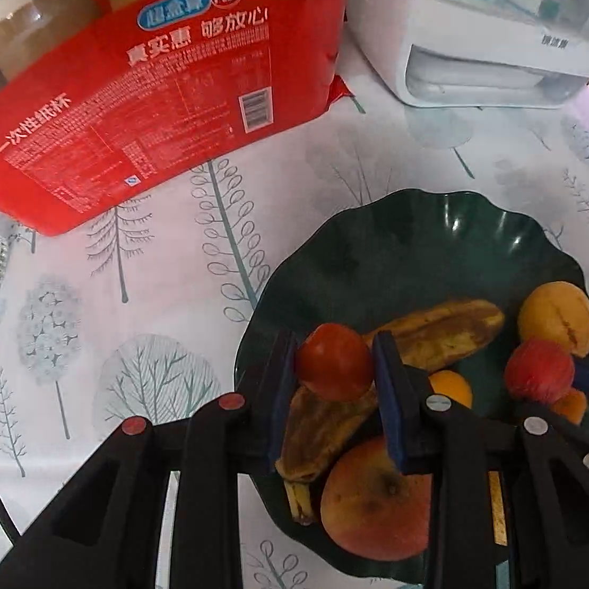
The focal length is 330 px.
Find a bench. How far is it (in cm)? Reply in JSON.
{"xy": [162, 303], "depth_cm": 18.5}
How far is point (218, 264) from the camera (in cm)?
19.6
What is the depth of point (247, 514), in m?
0.141
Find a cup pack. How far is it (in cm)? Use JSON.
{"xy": [146, 75], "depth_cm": 12.6}
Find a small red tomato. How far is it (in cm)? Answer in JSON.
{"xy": [334, 362], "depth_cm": 10.7}
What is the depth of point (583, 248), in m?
0.211
